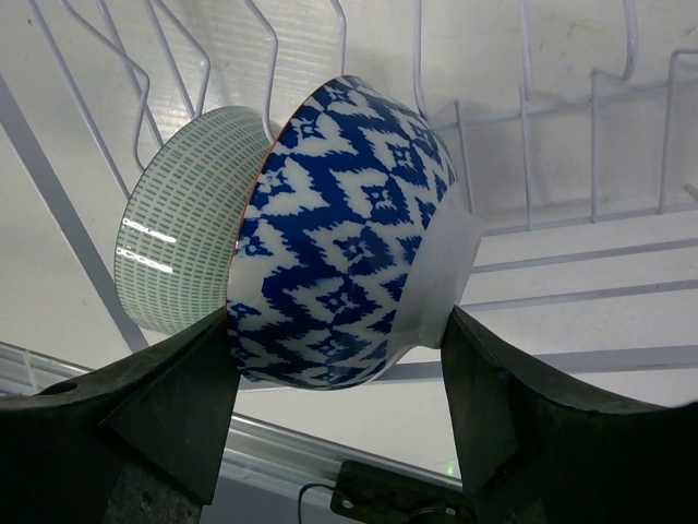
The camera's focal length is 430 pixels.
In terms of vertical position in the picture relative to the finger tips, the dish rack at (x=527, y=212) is further up.
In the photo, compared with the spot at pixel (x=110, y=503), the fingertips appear higher.
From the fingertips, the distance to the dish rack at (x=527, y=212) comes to 15 cm.
